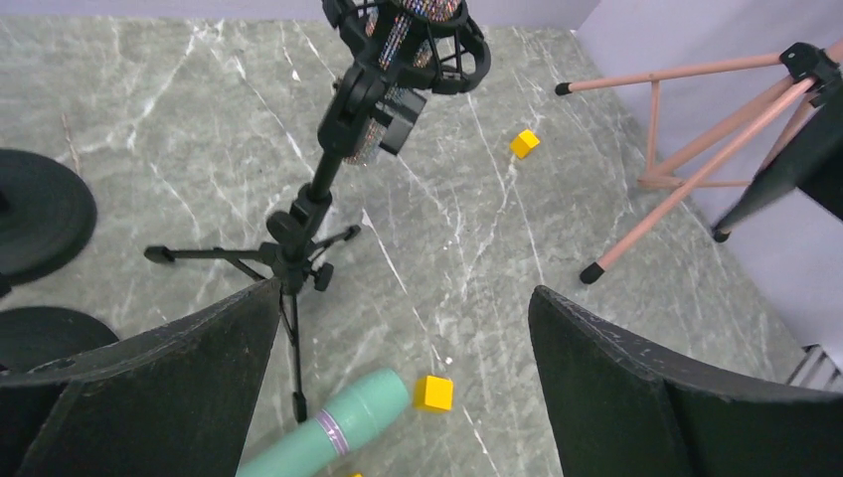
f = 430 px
**How far does the arm still need to advance before the fingertips are even with the round stand seen at x=48, y=206?**
13.4 cm

**How far must you still advance to be level with the teal-green microphone?**
2.4 cm

**Does reaching the round stand seen at x=48, y=206 mean moving the hand left or right?**
Left

**sideways offset the teal-green microphone vs gripper**
3.4 cm left

